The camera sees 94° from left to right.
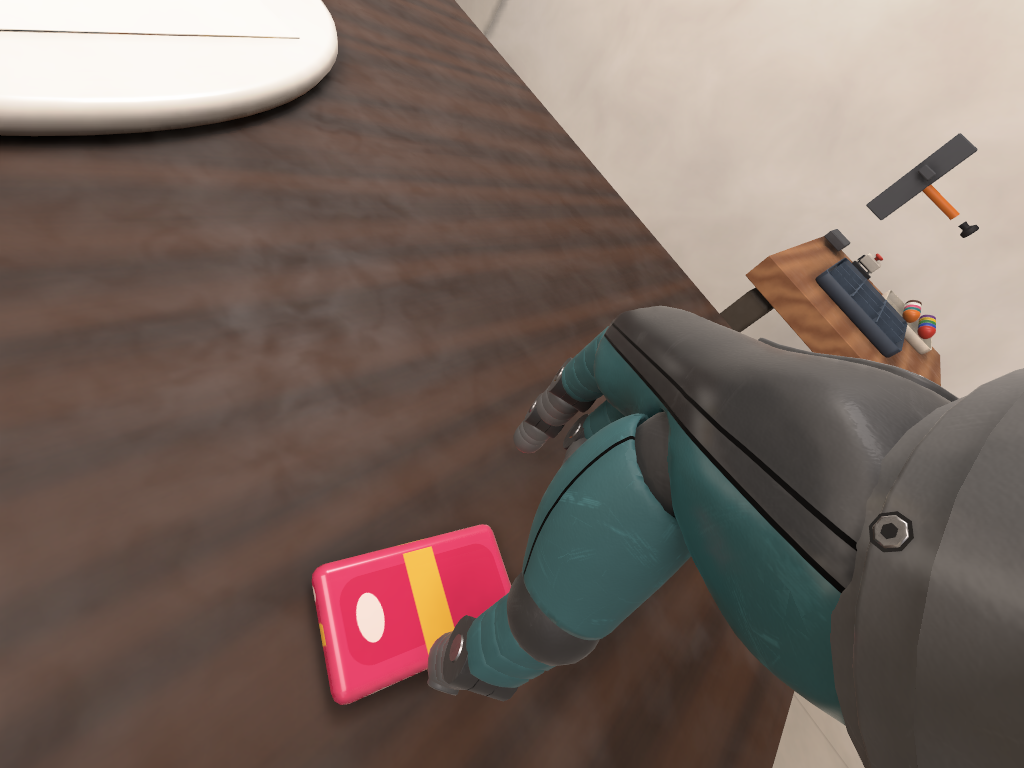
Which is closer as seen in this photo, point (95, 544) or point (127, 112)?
point (95, 544)

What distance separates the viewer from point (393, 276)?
340 millimetres

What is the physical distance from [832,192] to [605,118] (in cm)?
95.6

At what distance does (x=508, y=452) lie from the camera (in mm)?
308

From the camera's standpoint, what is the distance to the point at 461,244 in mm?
405

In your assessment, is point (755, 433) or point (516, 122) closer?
point (755, 433)

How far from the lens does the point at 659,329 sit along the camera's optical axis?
10.9 cm

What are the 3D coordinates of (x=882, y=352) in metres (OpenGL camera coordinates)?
(0.661, 0.056, -0.849)

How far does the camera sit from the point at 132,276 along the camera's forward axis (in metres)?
0.24

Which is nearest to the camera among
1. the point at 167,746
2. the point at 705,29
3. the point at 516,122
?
the point at 167,746

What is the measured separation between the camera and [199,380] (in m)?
0.23

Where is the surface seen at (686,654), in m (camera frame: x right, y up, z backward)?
(0.109, -0.169, -0.296)

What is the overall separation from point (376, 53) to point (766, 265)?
0.68m

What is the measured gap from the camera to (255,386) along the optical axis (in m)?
0.24

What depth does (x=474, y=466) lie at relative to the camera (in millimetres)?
288

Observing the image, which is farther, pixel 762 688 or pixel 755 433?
pixel 762 688

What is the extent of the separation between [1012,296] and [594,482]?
2030 mm

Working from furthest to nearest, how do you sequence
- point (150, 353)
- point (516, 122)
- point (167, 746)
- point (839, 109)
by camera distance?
point (839, 109) → point (516, 122) → point (150, 353) → point (167, 746)

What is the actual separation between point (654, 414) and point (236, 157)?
0.35 m

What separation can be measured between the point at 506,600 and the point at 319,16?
0.54m

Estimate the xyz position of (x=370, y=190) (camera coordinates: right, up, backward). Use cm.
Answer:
(-11.3, 15.4, -38.0)

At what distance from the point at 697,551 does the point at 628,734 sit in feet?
0.78

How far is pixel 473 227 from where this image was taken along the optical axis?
1.409 feet
